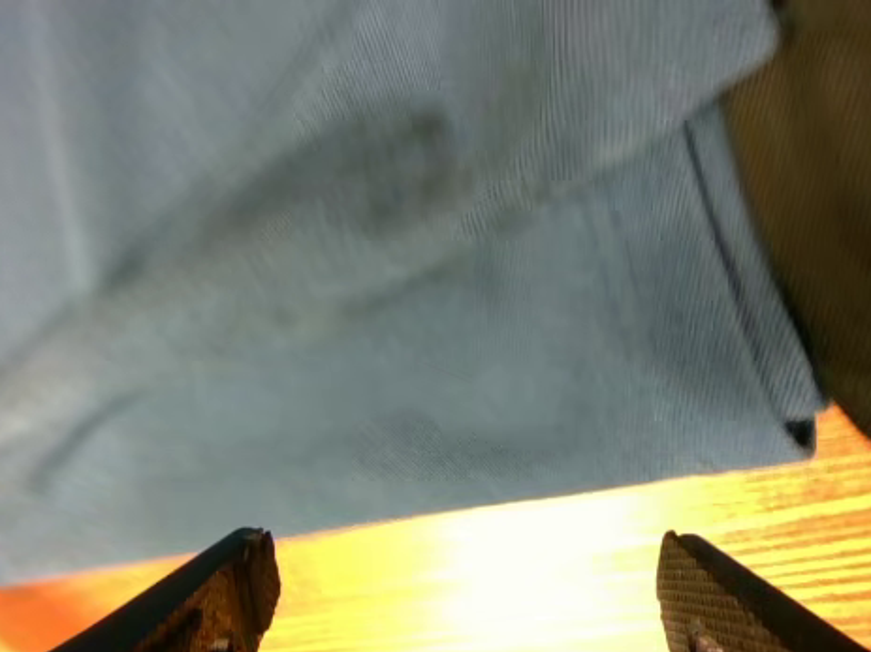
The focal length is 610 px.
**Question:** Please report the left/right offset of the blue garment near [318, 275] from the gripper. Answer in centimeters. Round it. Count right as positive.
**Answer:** -4

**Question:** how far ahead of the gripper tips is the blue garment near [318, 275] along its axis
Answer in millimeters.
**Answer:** 95

